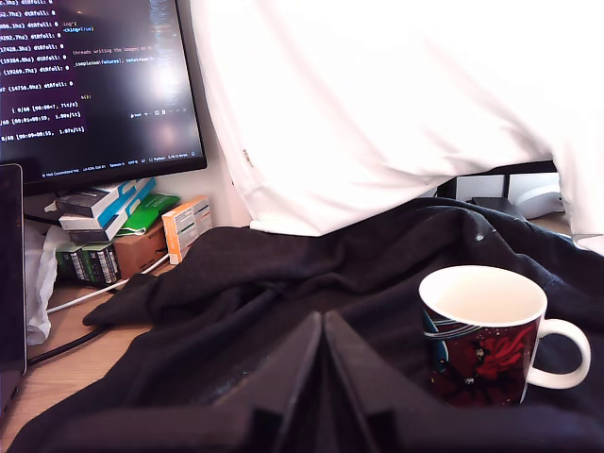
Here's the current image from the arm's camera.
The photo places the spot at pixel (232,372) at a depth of 37.0 cm.
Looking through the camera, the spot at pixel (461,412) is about 5.6 cm away.
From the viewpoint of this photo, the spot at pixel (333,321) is 12.2 cm away.
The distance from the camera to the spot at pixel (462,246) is 48.3 cm.
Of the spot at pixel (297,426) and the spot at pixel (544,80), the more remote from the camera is the spot at pixel (544,80).
